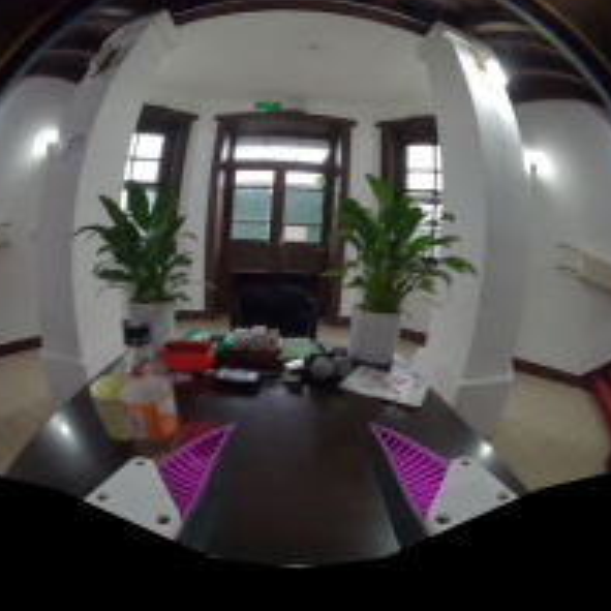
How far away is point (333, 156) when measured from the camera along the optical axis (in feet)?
11.38

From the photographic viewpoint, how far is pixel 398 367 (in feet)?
2.52

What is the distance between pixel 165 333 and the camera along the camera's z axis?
0.73 m

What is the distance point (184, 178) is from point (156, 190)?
44.7 cm

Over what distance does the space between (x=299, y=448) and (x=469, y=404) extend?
4.121ft

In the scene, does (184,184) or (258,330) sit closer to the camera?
(258,330)

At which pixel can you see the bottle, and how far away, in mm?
(144, 395), 252 mm

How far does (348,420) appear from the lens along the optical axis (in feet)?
1.63

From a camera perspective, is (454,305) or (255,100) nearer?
(454,305)

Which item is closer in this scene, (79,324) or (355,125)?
(79,324)

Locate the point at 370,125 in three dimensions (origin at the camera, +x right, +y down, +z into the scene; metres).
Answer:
(0.910, -2.512, 3.063)

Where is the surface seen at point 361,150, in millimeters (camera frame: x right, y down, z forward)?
(752, -2087, 3148)

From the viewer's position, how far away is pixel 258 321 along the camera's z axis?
3.975ft

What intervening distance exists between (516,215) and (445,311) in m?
0.72

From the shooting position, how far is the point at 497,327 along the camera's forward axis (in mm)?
1162

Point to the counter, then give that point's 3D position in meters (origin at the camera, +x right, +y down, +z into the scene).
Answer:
(293, 441), at (-0.021, 0.233, 0.424)

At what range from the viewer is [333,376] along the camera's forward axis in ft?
2.25

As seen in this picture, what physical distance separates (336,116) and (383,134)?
2.237 ft

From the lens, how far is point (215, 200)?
3.16 meters
